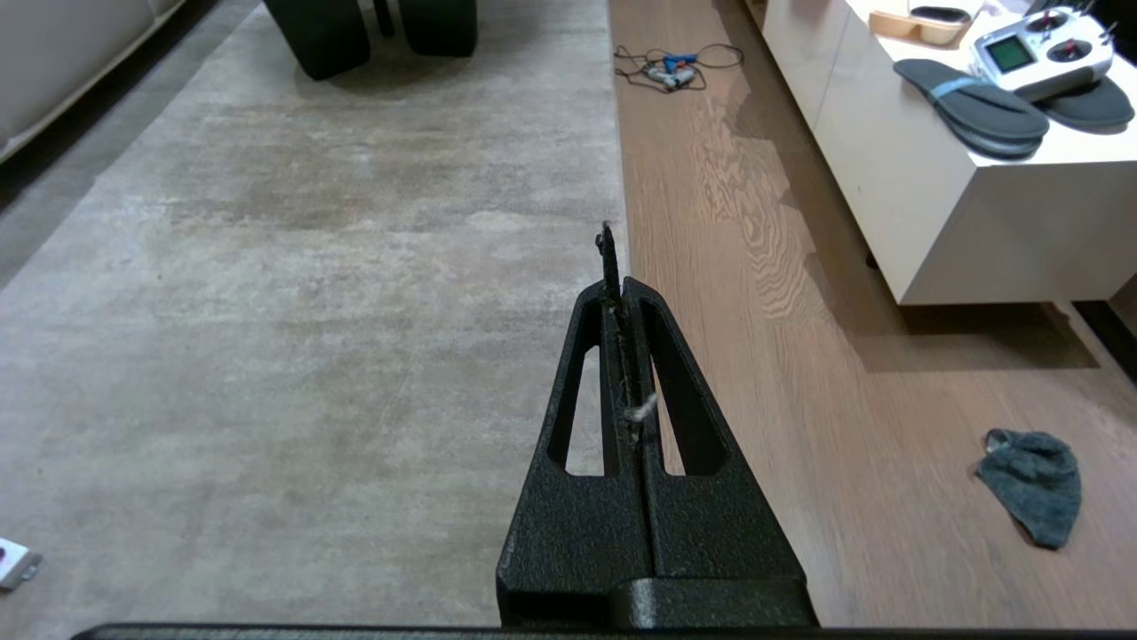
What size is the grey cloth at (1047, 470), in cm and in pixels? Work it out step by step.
Actual span ≈ 12.7 cm
Edges: (1004, 507), (1071, 451)
Span in the image = sqrt((1071 - 1004)^2 + (507 - 451)^2) = 87 px
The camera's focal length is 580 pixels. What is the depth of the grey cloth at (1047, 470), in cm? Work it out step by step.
Depth = focal length * actual span / span in the image = 580 * 12.7 / 87 = 84.7 cm
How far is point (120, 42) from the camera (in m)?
1.74
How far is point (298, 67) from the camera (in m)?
1.91
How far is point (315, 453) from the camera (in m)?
0.99
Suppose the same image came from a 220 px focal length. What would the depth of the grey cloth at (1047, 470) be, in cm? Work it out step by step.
Depth = focal length * actual span / span in the image = 220 * 12.7 / 87 = 32.1 cm
